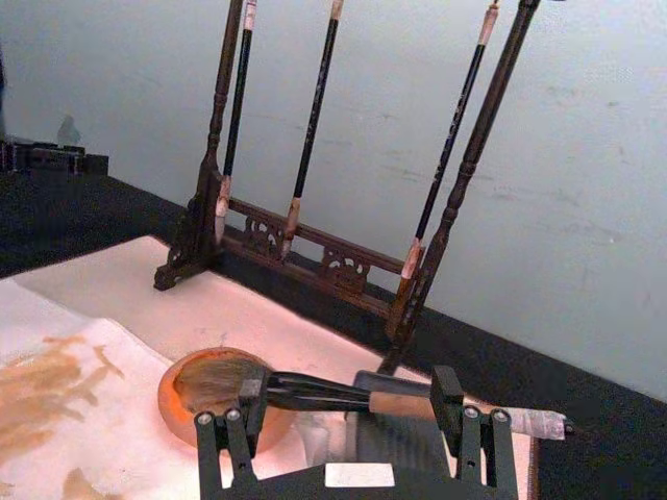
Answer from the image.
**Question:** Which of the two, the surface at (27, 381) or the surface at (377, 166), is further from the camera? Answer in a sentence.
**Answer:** Of the surface at (27, 381) and the surface at (377, 166), the one farther from the camera is the surface at (377, 166).

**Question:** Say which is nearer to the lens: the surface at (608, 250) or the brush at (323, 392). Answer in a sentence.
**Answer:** Of the surface at (608, 250) and the brush at (323, 392), the lower depth value goes to the brush at (323, 392).

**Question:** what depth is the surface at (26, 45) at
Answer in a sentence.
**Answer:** Seen from the camera, the surface at (26, 45) lies at a depth of 76.3 cm.

